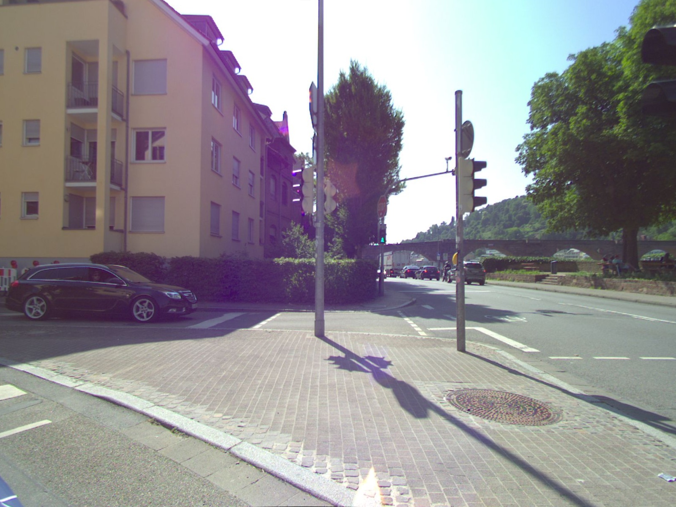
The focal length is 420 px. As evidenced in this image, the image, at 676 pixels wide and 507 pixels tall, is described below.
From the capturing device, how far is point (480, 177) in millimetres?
6736

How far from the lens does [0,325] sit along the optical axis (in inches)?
356

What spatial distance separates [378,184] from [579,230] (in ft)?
75.3

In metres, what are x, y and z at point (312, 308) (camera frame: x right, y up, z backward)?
(-0.91, -1.82, -14.47)

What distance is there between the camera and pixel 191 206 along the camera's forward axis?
1662 centimetres

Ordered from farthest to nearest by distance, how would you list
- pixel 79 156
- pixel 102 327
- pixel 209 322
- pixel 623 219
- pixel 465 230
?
1. pixel 623 219
2. pixel 79 156
3. pixel 209 322
4. pixel 102 327
5. pixel 465 230

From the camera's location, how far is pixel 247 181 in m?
24.2

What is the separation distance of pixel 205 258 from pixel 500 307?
34.4ft

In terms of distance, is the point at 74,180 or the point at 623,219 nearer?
the point at 74,180

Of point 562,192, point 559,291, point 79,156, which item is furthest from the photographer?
point 562,192

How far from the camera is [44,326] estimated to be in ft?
29.6

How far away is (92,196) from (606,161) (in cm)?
2970

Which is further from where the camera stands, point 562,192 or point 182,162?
point 562,192

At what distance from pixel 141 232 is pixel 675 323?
1743cm

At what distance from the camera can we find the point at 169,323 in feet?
33.8

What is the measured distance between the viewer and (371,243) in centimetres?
1996

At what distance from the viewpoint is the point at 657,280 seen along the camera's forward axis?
21.3 m

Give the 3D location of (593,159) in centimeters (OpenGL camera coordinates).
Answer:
(1511, 543, -2622)

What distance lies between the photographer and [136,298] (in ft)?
33.7

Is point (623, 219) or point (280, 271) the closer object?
point (280, 271)

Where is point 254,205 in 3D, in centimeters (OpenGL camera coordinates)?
(-521, 290, -2572)

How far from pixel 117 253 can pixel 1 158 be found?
18.9 ft

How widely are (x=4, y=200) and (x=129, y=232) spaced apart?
4.75 meters
